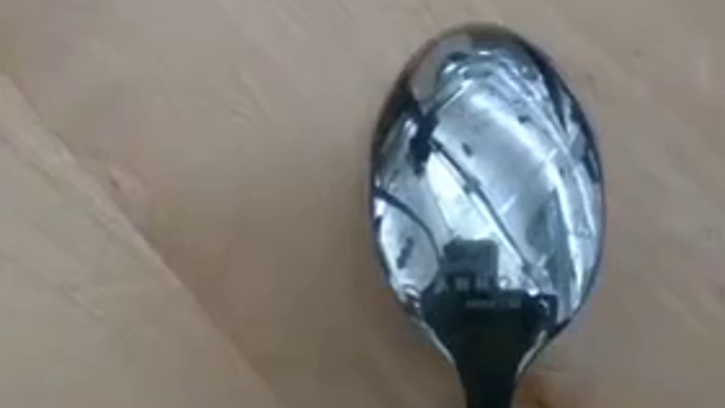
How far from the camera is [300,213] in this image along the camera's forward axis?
0.268ft

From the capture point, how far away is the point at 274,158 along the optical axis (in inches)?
3.21

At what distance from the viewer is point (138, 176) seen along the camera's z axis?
8.0 centimetres

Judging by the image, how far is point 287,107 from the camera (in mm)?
82

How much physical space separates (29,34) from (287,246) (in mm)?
30

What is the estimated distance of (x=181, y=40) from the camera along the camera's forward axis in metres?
0.081

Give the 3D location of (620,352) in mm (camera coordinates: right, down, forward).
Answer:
(27, 15, 83)

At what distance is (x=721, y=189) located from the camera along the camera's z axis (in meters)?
0.085

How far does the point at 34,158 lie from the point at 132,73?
0.012 meters

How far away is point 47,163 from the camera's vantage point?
79mm

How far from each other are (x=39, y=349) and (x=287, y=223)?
1.02 inches

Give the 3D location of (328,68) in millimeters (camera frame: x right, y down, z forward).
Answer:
(-3, -13, 83)

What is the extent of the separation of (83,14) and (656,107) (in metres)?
0.057

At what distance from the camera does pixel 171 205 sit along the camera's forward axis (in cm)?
8.0

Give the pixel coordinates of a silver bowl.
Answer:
(486, 171)
